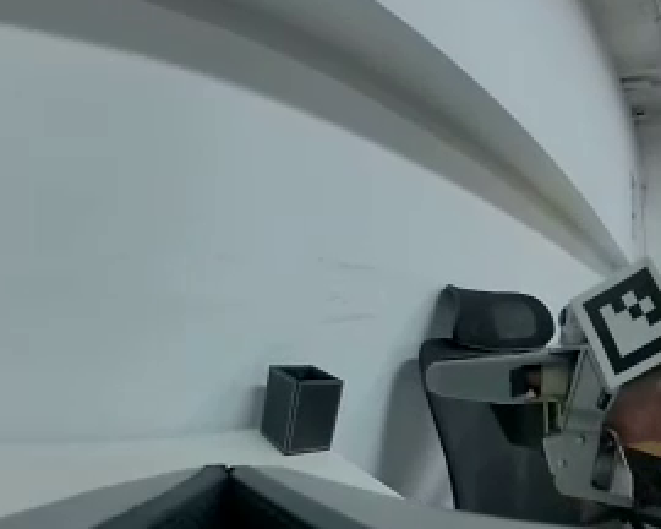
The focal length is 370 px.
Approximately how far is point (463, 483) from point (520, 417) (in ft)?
1.767

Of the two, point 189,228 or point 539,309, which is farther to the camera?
point 539,309

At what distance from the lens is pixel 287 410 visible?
52.0cm

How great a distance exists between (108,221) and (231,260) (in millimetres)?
196

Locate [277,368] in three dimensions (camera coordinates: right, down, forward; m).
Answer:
(-0.080, 0.167, 0.574)

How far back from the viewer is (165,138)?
0.477 meters

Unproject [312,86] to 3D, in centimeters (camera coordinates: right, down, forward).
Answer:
(-2.3, -32.6, 65.7)

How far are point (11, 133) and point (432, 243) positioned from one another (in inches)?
34.17

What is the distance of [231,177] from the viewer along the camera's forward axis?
0.551 meters

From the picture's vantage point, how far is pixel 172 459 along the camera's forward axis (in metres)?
0.421

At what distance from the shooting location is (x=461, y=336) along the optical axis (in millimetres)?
861

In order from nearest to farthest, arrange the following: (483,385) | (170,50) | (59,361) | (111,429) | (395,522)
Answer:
1. (395,522)
2. (483,385)
3. (59,361)
4. (111,429)
5. (170,50)

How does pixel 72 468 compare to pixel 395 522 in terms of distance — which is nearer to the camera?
pixel 395 522

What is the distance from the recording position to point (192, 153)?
19.90 inches

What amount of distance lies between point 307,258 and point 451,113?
564 millimetres

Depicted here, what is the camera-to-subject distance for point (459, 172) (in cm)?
100.9

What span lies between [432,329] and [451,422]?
0.830 feet

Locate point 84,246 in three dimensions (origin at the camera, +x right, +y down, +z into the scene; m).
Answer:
(-0.312, -0.028, 0.404)

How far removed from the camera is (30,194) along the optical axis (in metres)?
0.355

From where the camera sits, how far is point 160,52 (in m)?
0.465

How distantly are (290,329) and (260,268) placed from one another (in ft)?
0.409

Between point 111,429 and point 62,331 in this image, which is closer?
point 62,331

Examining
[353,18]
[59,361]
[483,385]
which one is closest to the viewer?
[483,385]
